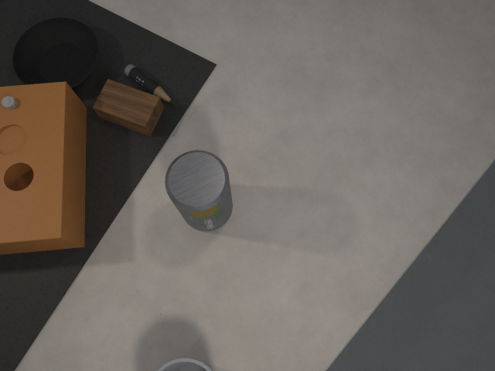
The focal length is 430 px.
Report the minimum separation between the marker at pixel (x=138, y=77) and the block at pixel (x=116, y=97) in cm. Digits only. 0.7
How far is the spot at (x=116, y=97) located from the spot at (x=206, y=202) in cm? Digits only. 22.5
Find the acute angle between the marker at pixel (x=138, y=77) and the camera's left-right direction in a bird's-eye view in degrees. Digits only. 39
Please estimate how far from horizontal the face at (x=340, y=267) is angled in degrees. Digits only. 0
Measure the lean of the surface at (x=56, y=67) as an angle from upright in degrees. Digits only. 90
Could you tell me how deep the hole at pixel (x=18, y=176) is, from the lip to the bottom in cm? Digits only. 3.0
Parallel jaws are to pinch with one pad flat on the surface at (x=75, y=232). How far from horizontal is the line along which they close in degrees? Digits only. 0
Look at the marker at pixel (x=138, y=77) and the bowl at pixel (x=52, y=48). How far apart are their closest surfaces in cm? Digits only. 3.7
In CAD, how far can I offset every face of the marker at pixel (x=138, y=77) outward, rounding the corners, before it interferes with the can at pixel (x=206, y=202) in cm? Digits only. 11.4
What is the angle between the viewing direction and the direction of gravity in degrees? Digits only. 16
